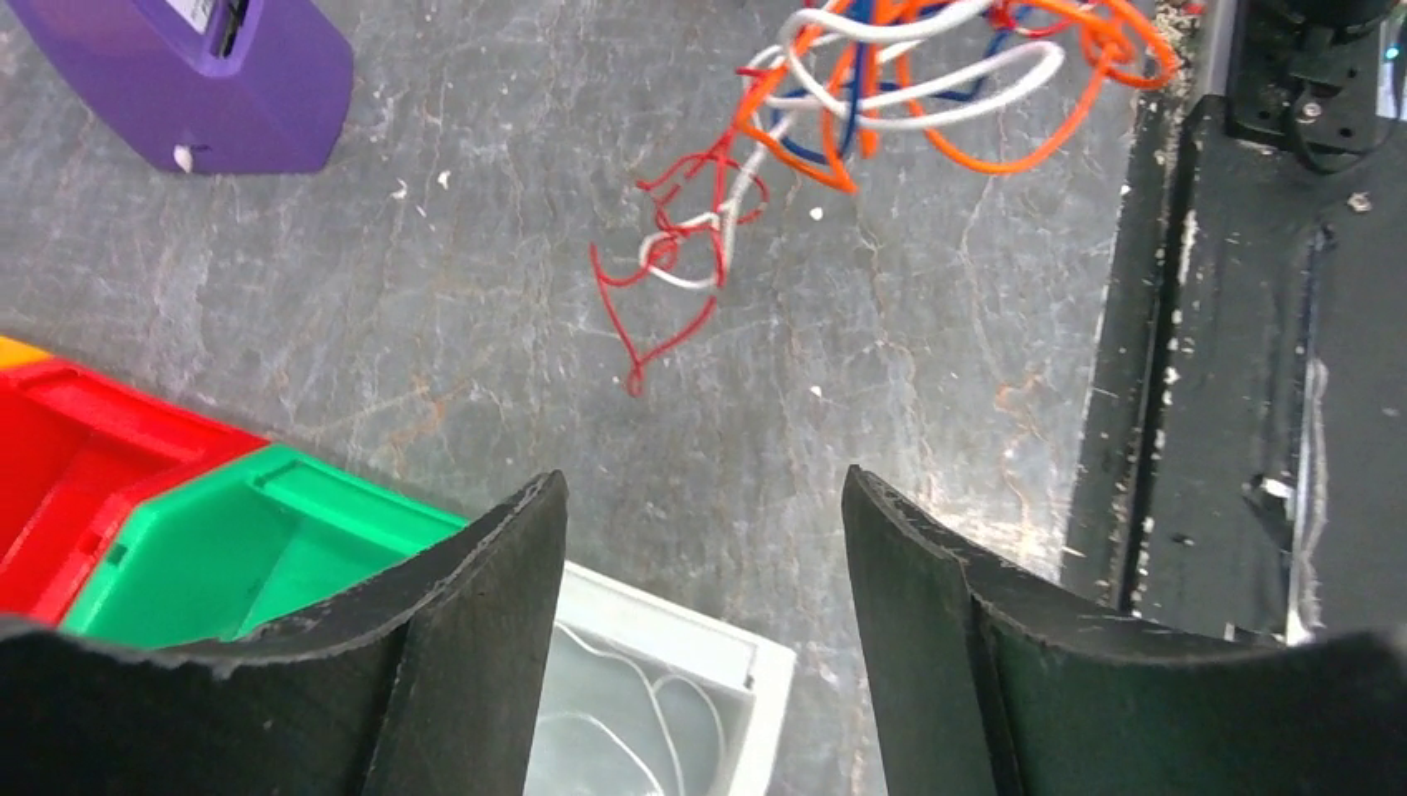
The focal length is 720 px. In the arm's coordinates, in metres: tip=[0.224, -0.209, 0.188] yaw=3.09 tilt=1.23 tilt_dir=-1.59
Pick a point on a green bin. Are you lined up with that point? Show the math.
Green bin: at (276, 531)
Where the gripper would land if it went straight down: (746, 581)
Gap right in the picture ≈ -0.206 m
Gap up in the picture ≈ 0.020 m
Picture right, in the arm's axes = (cos(yaw), sin(yaw)) = (cos(3.09), sin(3.09)) = (-0.999, 0.052)
Picture up, in the arm's axes = (-sin(yaw), cos(yaw)) = (-0.052, -0.999)
Move = gap right * picture right + gap up * picture up = -0.206 * (-0.999, 0.052) + 0.020 * (-0.052, -0.999) = (0.205, -0.031) m
Goal = tip + move = (0.224, -0.209) + (0.205, -0.031) = (0.429, -0.240) m
Distance to move = sqrt(0.205^2 + (-0.031)^2) = 0.207 m
Lined up (within 0.02 m)? 0.207 >= 0.02, so no
